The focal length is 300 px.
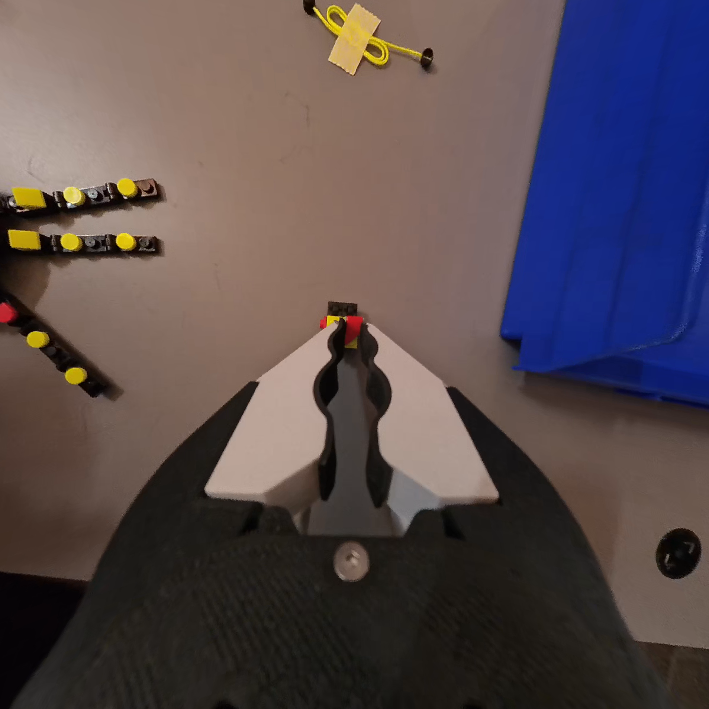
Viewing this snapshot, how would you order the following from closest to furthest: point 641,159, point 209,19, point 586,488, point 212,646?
point 212,646, point 641,159, point 209,19, point 586,488

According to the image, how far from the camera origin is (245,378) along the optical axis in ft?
0.536

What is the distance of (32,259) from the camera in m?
0.148

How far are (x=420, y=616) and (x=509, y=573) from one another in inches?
0.65

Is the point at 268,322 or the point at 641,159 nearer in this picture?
the point at 641,159

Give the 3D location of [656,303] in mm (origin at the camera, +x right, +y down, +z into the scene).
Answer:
(88, -15, 87)

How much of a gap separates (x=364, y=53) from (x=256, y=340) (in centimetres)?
16.6

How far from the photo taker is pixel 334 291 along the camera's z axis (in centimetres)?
16.8

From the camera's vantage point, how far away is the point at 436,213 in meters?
0.173

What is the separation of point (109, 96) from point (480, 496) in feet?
0.769

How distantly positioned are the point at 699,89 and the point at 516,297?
0.304ft

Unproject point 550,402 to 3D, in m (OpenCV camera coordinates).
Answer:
(0.122, 0.029, 0.187)

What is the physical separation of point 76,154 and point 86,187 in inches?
0.64

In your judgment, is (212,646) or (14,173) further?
(14,173)

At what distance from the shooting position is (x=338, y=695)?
3.8 centimetres

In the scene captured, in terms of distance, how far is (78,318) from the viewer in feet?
0.497

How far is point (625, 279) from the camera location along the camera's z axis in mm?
100

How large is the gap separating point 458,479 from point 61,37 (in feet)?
0.849

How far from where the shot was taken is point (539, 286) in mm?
149

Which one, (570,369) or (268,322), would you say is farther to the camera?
(268,322)

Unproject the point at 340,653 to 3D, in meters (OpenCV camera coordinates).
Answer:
(-0.002, 0.040, 0.041)

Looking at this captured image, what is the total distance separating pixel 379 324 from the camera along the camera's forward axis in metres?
0.172

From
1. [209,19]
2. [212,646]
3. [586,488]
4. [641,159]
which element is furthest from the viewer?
[586,488]
